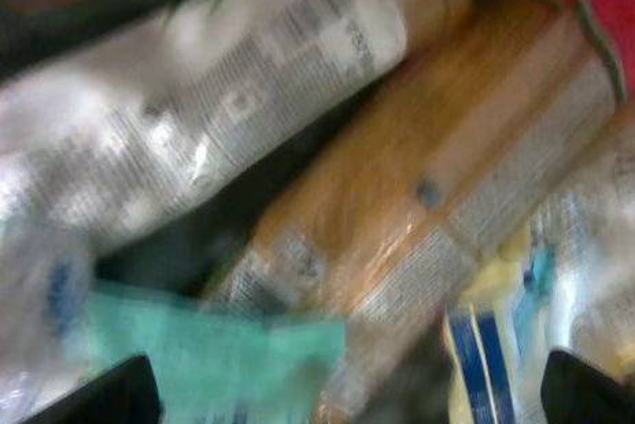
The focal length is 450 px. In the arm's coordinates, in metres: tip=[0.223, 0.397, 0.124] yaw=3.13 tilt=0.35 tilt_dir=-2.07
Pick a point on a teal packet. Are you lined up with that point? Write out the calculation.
Teal packet: at (243, 369)
Spot straight below the gripper: (319, 287)
Offset right in the image ≈ -0.027 m
Offset up in the image ≈ -0.022 m
Image right, in the arm's axes = (cos(yaw), sin(yaw)) = (cos(3.13), sin(3.13)) = (-1.000, 0.012)
Image up, in the arm's axes = (-sin(yaw), cos(yaw)) = (-0.012, -1.000)
Move = offset right * image right + offset up * image up = -0.027 * (-1.000, 0.012) + (-0.022) * (-0.012, -1.000) = (0.027, 0.022) m
New position = tip + move = (0.223, 0.397) + (0.027, 0.022) = (0.250, 0.419) m
Distance to move = sqrt(0.027^2 + 0.022^2) = 0.035 m
Lined up (within 0.02 m)? 0.035 >= 0.02, so no
